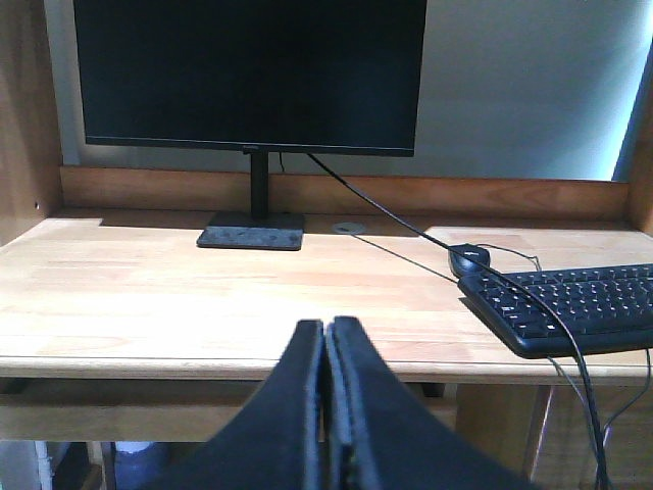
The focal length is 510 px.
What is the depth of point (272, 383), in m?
0.090
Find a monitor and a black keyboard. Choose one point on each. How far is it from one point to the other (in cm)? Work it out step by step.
Monitor: at (249, 72), depth ≈ 78.9 cm
Black keyboard: at (571, 305), depth ≈ 61.9 cm
Gap in the image plane ≈ 53.5 cm
Depth gap = 78.9 − 61.9 = 17.0 cm
Distance = √(gap in the image plane² + depth gap²) = √(53.5² + 17.0²) = 56.1 cm
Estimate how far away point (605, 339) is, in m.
0.575
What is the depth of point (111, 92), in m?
0.790
